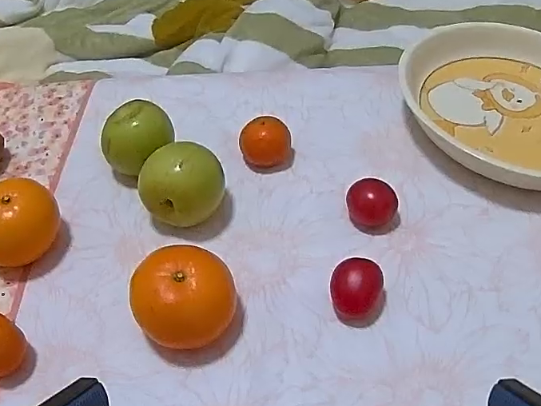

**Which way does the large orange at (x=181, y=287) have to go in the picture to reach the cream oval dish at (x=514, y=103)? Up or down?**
Up

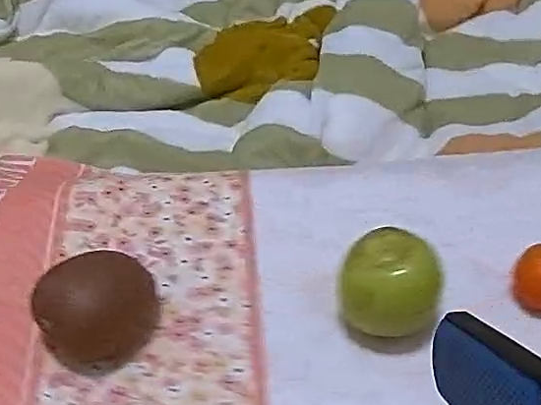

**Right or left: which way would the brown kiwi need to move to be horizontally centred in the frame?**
Right

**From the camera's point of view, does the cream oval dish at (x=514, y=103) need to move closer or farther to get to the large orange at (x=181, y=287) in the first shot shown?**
Closer

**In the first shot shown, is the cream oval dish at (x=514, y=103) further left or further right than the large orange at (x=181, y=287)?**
Right

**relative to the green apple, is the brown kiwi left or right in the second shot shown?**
Left

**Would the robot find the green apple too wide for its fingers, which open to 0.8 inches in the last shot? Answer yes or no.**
Yes

